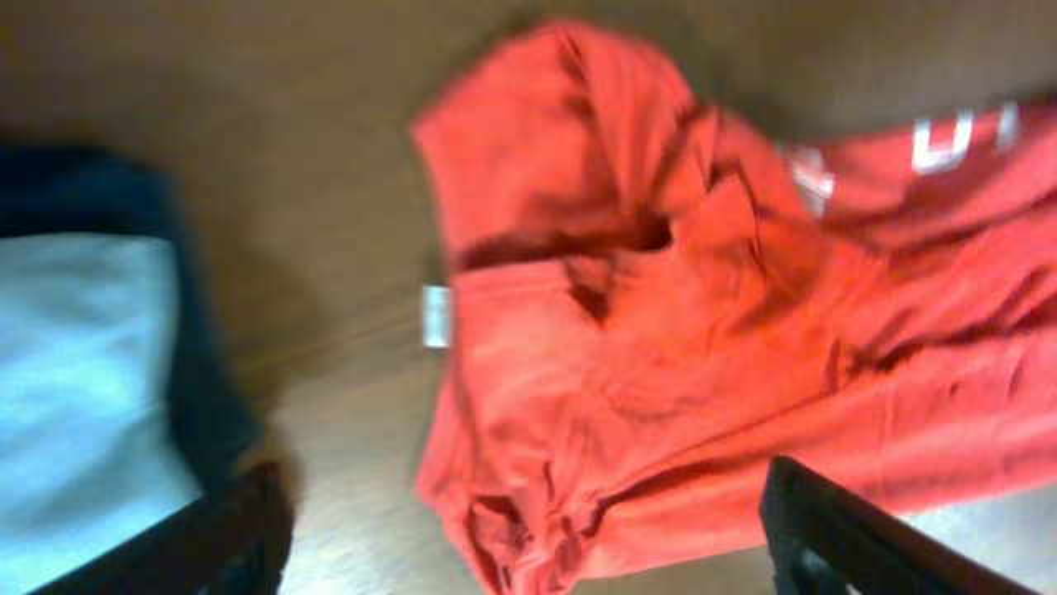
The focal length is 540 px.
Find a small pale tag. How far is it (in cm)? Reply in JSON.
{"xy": [435, 295], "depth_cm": 29.1}
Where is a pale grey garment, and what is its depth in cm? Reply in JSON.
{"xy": [96, 478], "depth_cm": 21.2}
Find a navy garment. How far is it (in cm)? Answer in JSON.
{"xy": [75, 189], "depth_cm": 23.5}
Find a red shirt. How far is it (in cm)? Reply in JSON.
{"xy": [744, 299], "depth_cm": 27.1}
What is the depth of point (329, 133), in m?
0.27
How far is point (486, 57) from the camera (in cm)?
27.0
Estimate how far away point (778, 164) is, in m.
0.27
